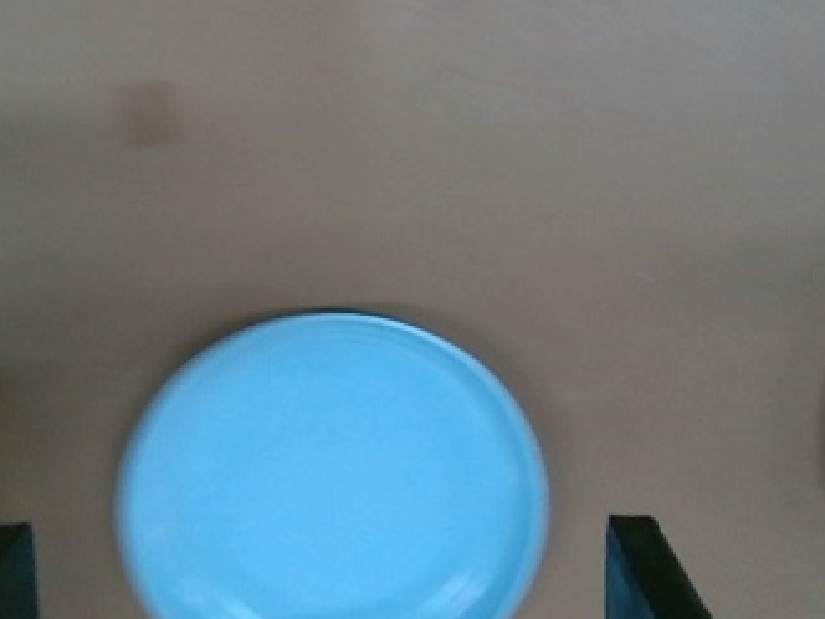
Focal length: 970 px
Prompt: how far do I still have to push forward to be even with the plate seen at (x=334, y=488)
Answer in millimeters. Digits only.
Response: 300

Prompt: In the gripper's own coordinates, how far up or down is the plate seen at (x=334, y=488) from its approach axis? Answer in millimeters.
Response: down 118

